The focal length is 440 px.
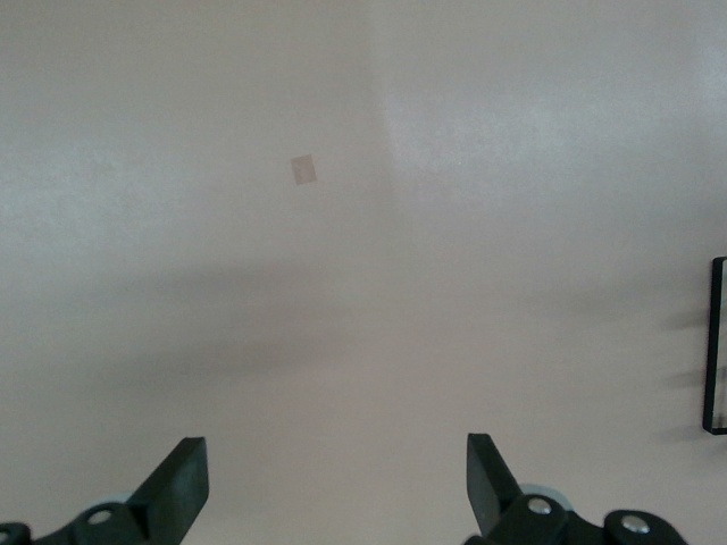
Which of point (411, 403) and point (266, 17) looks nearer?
point (266, 17)

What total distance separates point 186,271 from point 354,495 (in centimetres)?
35.7

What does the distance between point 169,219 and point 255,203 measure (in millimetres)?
101

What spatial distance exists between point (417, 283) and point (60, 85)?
0.454 metres

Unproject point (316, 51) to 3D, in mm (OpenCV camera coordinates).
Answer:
(-55, -246, 476)

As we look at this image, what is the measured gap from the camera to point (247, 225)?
1.670ft

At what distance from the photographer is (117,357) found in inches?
21.11

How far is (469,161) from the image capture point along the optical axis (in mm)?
499

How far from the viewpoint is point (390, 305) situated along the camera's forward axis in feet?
1.733

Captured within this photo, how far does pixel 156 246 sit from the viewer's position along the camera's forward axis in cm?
51.2

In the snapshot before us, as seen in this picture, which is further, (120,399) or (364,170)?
(120,399)

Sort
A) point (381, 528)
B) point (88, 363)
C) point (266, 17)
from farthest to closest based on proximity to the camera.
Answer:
point (381, 528), point (88, 363), point (266, 17)

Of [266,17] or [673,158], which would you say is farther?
[673,158]

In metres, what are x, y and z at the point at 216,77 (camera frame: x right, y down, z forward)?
(-0.165, -0.219, 0.479)

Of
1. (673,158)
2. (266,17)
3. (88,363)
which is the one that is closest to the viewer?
(266,17)

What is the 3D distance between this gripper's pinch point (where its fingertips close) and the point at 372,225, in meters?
0.368

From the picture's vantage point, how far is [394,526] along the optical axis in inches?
22.96

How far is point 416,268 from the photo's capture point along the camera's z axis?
52.1 cm

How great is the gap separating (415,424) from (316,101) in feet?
1.326

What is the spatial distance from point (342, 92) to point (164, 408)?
43.8cm

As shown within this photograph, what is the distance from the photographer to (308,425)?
55.5 cm

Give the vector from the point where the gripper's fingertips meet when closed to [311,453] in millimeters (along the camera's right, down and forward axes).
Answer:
(-61, 163, 398)

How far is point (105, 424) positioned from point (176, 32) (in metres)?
0.475

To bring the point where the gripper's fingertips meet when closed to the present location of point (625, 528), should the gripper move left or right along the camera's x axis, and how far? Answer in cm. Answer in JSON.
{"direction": "right", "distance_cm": 6.6}

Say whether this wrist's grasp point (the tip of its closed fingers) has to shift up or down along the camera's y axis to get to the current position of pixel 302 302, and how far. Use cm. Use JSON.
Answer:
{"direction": "up", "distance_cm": 3.2}

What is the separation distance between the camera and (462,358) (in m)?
0.542

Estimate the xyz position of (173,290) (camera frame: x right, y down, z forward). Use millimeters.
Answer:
(-231, 15, 522)
